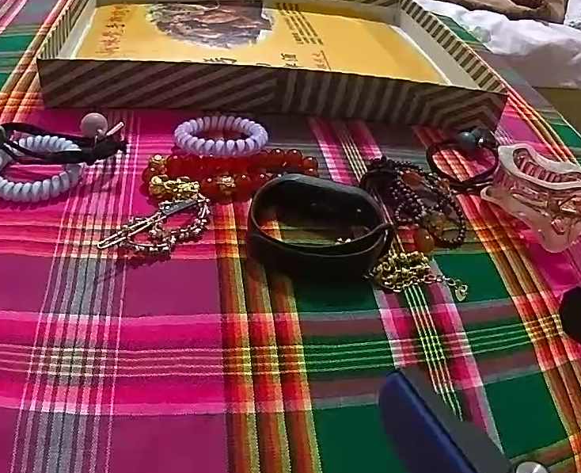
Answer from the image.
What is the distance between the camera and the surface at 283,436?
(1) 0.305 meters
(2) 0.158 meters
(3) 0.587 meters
2
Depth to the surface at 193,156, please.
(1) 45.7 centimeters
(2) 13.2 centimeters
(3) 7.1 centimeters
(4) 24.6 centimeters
4
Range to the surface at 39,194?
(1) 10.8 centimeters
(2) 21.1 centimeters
2
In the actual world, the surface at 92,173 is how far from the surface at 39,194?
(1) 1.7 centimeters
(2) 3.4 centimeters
2
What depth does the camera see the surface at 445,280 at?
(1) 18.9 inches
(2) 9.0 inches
2
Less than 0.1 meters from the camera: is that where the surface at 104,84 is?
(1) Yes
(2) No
2
